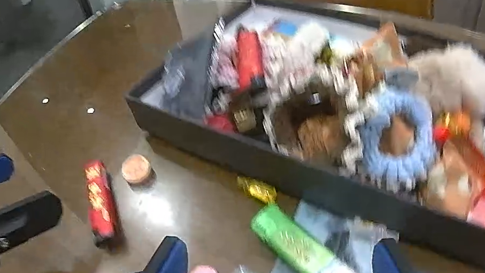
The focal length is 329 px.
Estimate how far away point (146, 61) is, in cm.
37.3
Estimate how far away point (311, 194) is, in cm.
21.6
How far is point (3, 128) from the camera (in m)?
0.32
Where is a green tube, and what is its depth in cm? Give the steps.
Pixel: (305, 253)
Edges: (294, 272), (320, 242)
Size in pixels = sqrt((320 - 294)^2 + (272 - 242)^2) = 40 px
True size ≈ 2.4 cm
Depth = focal length * true size / size in pixels = 329 * 2.4 / 40 = 19.7 cm
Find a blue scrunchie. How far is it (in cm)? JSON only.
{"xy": [398, 141], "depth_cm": 20.1}
